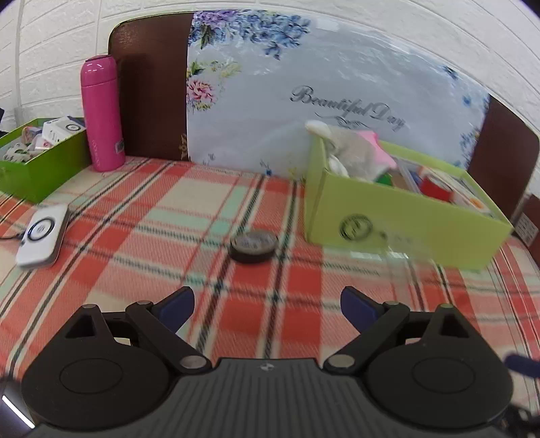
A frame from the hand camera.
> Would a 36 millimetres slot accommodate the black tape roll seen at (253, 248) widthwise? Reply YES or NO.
NO
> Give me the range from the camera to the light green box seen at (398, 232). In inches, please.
~9.6 inches
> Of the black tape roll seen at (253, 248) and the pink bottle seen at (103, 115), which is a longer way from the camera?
the pink bottle
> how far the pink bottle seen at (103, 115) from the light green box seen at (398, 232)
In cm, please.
~44.2 centimetres
